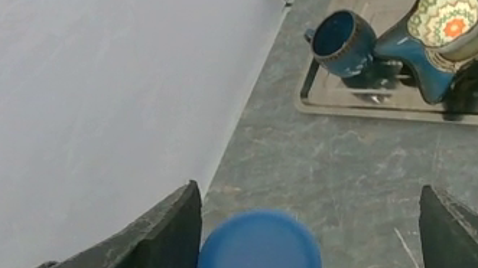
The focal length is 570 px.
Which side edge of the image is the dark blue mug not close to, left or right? Left
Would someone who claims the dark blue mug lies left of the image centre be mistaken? Yes
